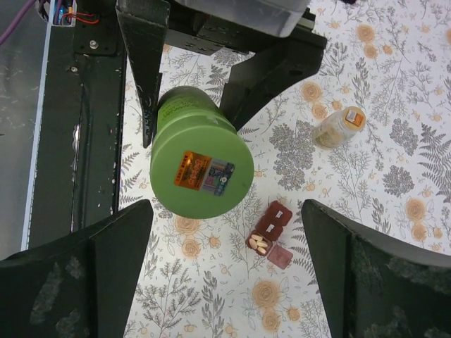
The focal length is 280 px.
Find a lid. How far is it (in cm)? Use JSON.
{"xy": [279, 256], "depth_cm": 41.8}
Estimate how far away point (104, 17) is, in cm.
47.9
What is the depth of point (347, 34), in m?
0.548
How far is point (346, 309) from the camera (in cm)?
9.6
